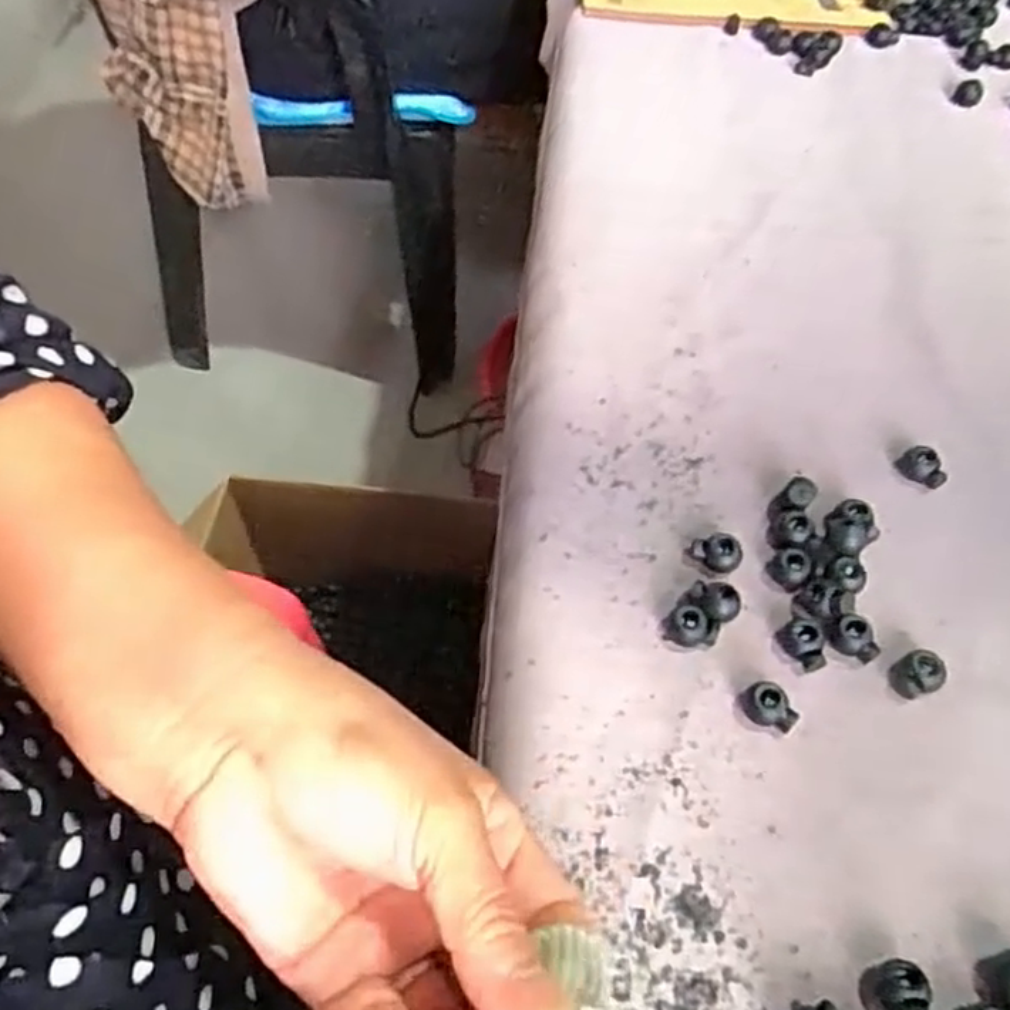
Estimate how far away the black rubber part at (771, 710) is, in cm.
33.0
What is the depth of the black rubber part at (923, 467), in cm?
39.9
